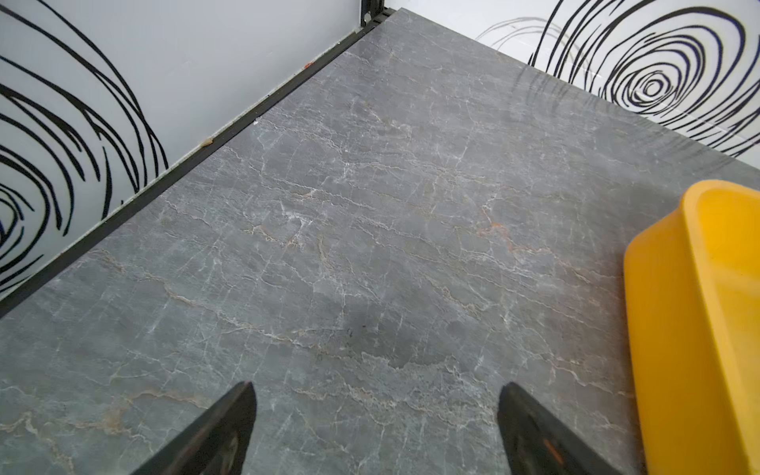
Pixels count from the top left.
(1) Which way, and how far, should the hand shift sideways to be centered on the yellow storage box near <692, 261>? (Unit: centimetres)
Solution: Right: 20.3 centimetres
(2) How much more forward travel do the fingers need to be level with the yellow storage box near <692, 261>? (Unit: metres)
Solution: 0.084 metres
